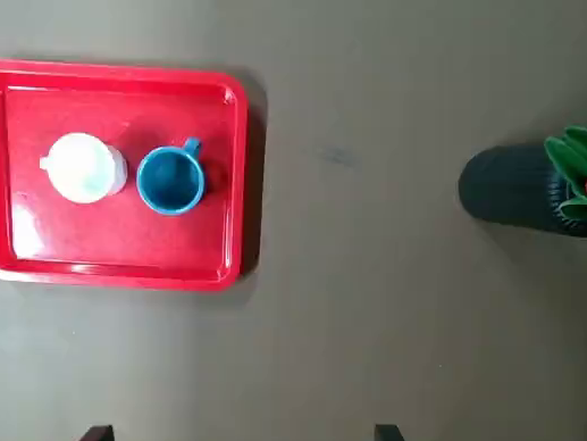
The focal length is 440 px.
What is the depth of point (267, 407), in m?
0.629
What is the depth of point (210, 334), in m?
0.606
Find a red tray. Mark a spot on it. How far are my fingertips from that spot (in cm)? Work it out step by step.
Where the fingertips would meet: pixel (248, 428), depth ~ 15.6 cm
Red tray: pixel (40, 238), depth ~ 57.6 cm
Ahead = object depth - fingertip depth = 57.6 - 15.6 = 42.0 cm
Right of the fingertips ~ -29.8 cm
Down from the fingertips ~ -10.3 cm
Straight-line distance = sqrt(ahead**2 + right**2 + down**2) = sqrt(42.0**2 + (-29.8)**2 + (-10.3)**2) = 52.5 cm
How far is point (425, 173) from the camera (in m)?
0.566
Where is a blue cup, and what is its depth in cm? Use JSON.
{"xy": [172, 181], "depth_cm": 55.6}
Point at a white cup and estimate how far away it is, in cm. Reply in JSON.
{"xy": [85, 169], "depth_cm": 50.9}
